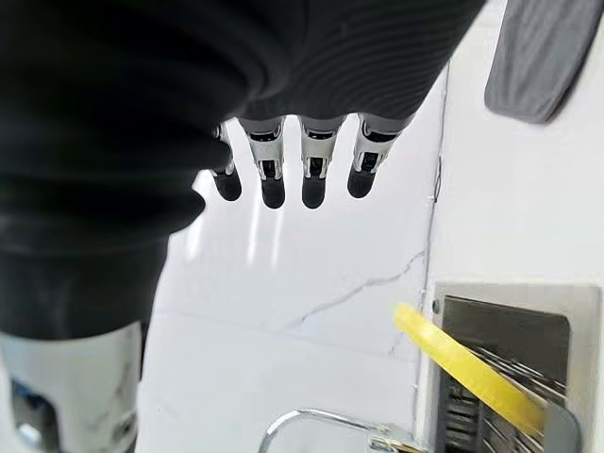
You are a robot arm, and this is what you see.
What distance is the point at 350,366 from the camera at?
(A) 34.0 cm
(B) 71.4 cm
(B) 71.4 cm
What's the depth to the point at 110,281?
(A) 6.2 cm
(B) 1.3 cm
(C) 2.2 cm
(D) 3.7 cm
(A) 6.2 cm
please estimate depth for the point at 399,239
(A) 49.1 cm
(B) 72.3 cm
(B) 72.3 cm
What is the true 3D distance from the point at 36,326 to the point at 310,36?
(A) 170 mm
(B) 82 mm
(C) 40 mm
(B) 82 mm
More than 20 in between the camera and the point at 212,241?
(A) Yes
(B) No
(A) Yes
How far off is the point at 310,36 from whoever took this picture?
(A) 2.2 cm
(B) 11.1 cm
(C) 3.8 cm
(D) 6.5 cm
(D) 6.5 cm
